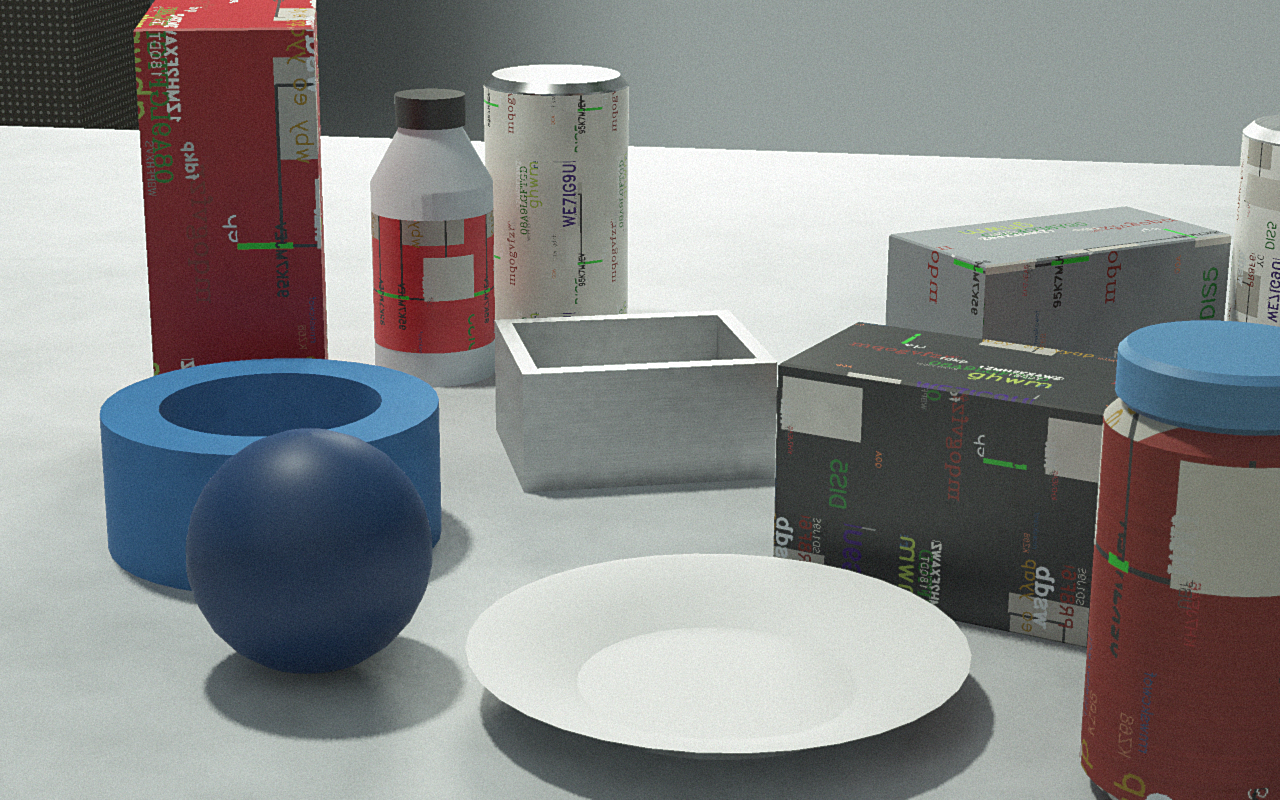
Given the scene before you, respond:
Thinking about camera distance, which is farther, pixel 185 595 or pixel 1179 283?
pixel 1179 283

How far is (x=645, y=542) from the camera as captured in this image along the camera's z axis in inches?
30.16

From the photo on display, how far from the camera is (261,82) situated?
0.803m

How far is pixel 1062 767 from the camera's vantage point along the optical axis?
600 millimetres

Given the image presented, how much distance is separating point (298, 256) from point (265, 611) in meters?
0.233

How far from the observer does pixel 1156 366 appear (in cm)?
53.9

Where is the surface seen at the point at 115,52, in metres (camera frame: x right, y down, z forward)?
(-0.808, -0.536, 3.392)

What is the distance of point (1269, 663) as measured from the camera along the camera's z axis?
0.546 m

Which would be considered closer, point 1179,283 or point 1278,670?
point 1278,670

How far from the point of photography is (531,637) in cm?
65.4

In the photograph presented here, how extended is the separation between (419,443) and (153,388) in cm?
10.5

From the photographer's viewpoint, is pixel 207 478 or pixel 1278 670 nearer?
pixel 1278 670

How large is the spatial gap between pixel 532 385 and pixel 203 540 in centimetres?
20.0

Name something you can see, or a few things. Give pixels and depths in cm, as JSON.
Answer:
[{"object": "box", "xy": [232, 181], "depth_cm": 81.2}, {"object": "can", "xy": [558, 190], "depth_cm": 98.3}]

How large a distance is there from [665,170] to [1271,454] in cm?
92.5

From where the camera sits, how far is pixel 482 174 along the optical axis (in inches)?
37.01

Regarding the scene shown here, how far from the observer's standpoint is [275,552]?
617 millimetres

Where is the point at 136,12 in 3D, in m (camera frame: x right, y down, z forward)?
(-0.794, -0.611, 3.470)
